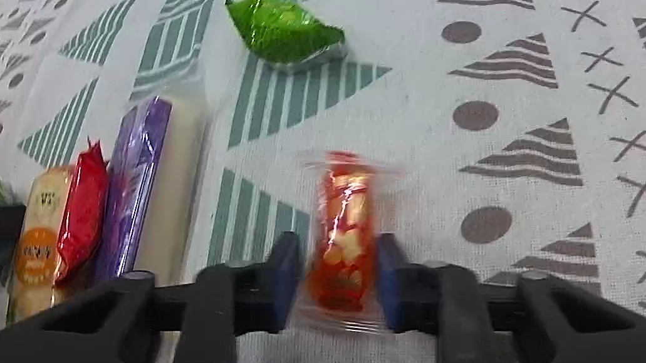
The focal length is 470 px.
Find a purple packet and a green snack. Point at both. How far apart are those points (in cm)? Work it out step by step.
Purple packet: pixel (145, 124), depth ~ 19.2 cm
Green snack: pixel (278, 29), depth ~ 20.5 cm
Offset across the image ~ 7.1 cm
Depth offset = 20.5 - 19.2 = 1.3 cm
Straight-line distance = sqrt(offset across the image**2 + depth offset**2) = sqrt(7.1**2 + 1.3**2) = 7.2 cm
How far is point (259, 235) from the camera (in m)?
0.181
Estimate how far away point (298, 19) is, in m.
0.202
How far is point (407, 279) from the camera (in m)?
0.097
